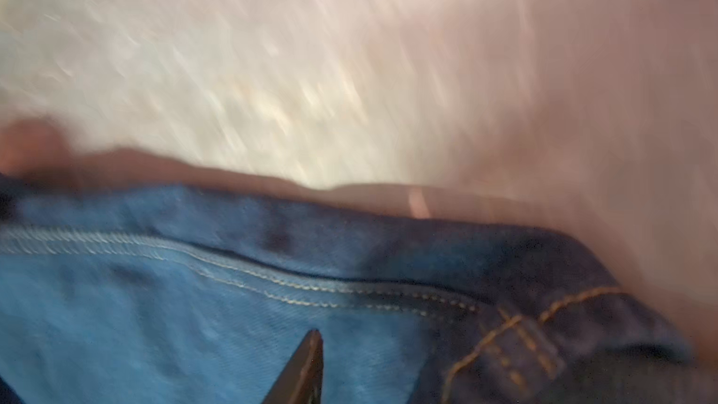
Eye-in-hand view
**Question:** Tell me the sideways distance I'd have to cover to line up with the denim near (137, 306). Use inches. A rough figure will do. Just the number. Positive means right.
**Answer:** -4

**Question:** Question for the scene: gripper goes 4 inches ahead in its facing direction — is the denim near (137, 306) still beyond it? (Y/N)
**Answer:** N

